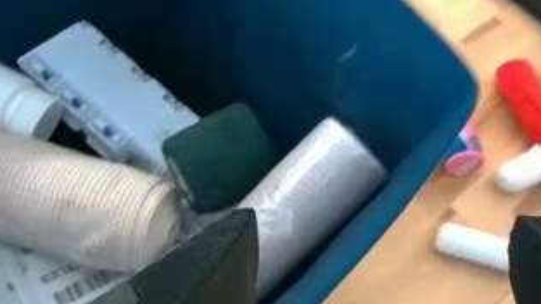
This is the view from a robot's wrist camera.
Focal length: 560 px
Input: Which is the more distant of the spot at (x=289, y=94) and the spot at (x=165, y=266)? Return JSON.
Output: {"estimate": "spot at (x=289, y=94)"}
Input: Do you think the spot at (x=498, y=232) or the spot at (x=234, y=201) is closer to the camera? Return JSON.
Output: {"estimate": "spot at (x=234, y=201)"}
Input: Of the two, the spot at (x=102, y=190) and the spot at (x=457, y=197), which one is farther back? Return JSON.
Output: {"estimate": "spot at (x=457, y=197)"}
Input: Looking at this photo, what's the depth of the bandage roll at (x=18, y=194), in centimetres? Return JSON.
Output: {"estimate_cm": 31.4}
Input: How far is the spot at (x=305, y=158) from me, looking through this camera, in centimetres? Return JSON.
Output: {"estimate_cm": 28.8}
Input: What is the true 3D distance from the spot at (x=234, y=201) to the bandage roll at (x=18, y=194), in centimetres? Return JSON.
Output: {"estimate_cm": 11.4}
